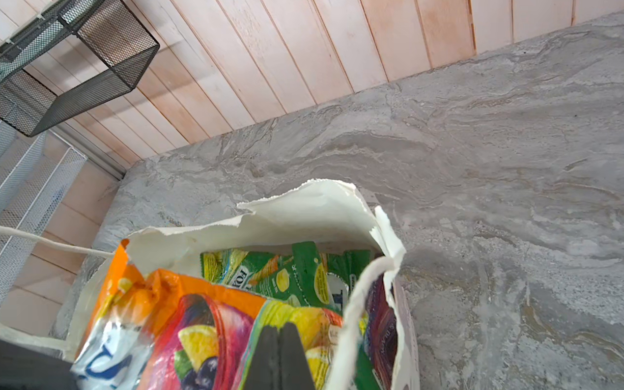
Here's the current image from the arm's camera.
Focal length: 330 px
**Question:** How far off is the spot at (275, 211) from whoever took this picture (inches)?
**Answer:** 9.0

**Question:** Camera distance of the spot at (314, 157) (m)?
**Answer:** 0.581

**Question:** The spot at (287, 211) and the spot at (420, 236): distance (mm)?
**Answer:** 259

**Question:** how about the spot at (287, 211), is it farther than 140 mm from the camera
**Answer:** yes

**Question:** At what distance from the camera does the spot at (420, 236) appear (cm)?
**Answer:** 43.6

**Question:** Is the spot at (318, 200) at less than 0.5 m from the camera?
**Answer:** yes

